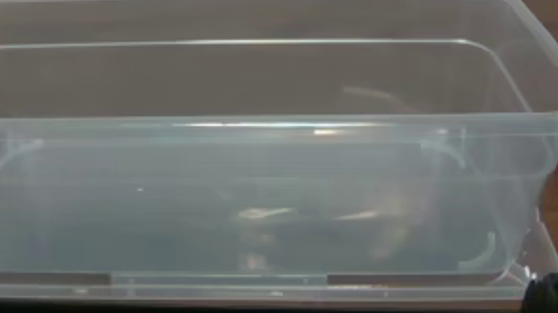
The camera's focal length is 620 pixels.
Looking through the camera, the spot at pixel (165, 142) is about 25 centimeters away.
Measured from the camera, the spot at pixel (417, 125) is 25 centimeters away.
The vector from the spot at pixel (123, 212) to the spot at pixel (299, 79) has a length of 15 centimeters.
From where the picture was taken, the spot at pixel (125, 285) is about 31 centimeters away.
Of the spot at pixel (241, 228) and the spot at pixel (299, 79), the camera is closer to the spot at pixel (241, 228).
The spot at pixel (547, 2) lies at a distance from the spot at pixel (417, 125) of about 38 centimeters.
Measured from the camera, the spot at pixel (547, 2) is 56 centimeters away.
